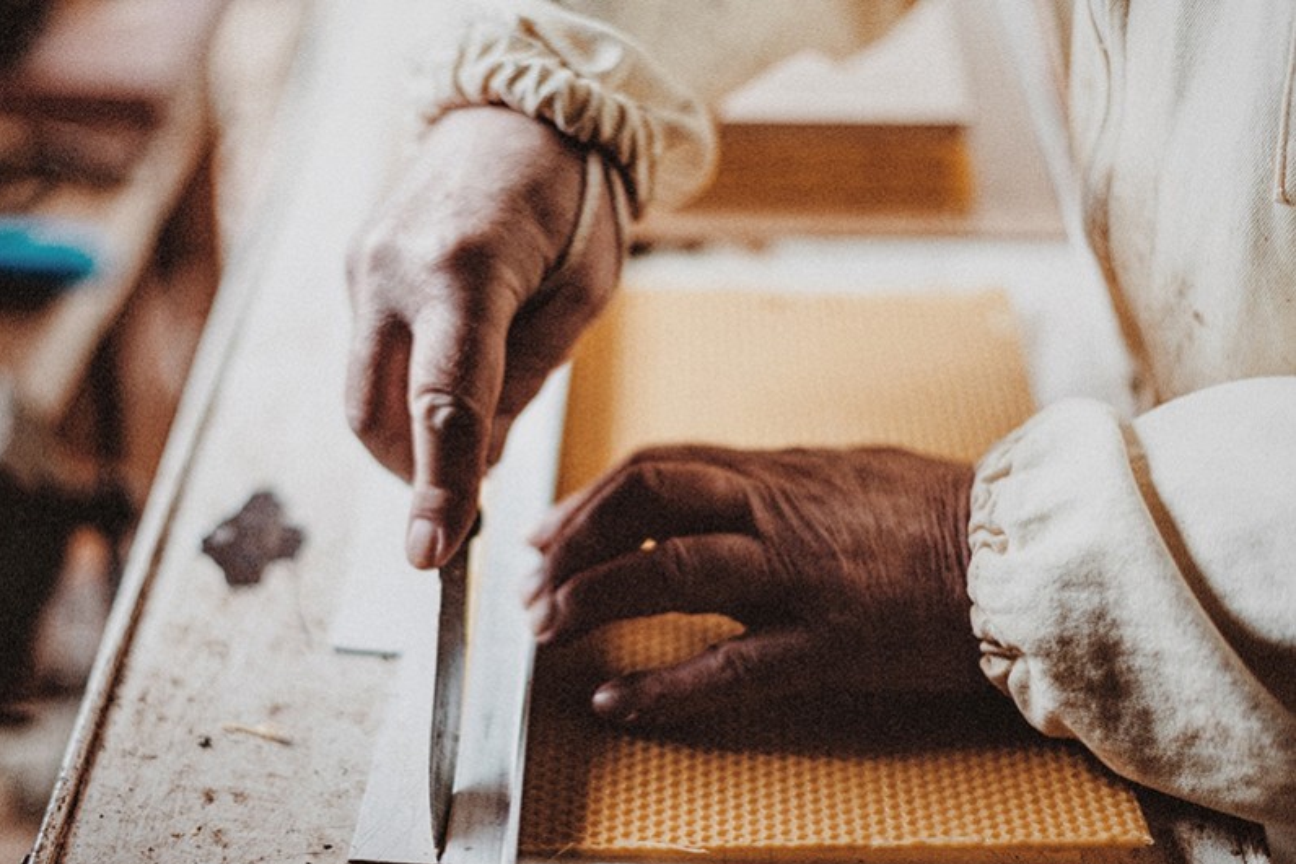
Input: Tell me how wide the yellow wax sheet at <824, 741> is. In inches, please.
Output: The yellow wax sheet at <824, 741>: about 8.6 inches.
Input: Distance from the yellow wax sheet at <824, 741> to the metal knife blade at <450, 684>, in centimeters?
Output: Just about 14.5 centimeters.
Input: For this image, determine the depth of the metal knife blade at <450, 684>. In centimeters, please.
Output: Roughly 74.3 centimeters from the viewpoint.
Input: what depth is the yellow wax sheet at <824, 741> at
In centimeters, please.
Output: Roughly 75.6 centimeters from the viewpoint.
